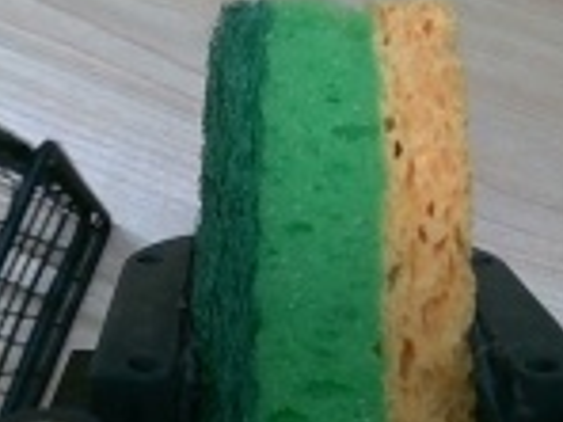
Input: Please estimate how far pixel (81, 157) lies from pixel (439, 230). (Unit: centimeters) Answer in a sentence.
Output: A straight line from pixel (81, 157) to pixel (439, 230) would be 15.2 cm long.
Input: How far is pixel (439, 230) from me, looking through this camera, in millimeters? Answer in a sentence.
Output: Pixel (439, 230) sits 78 mm from the camera.
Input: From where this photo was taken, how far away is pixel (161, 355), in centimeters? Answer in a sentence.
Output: Relative to the camera, pixel (161, 355) sits at a depth of 7.8 cm.
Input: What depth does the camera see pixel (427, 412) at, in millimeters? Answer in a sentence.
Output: From the lens, pixel (427, 412) is about 76 mm away.
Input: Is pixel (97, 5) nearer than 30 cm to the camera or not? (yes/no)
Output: yes
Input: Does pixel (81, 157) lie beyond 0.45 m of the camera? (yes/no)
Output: no
